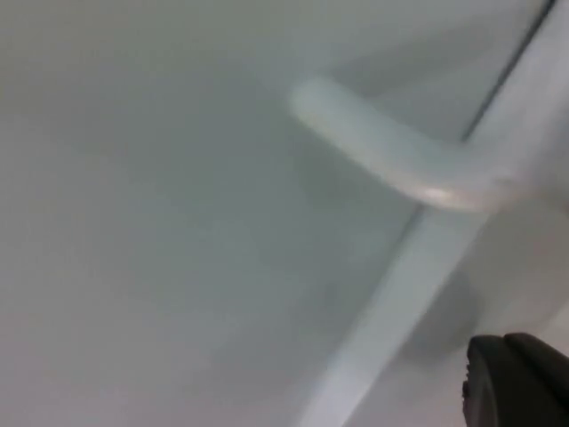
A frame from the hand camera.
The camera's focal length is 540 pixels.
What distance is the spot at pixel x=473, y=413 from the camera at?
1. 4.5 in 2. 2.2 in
1.

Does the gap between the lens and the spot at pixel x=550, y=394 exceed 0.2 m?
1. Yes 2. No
2.

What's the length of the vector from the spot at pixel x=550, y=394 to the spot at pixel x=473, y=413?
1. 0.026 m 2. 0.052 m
1.

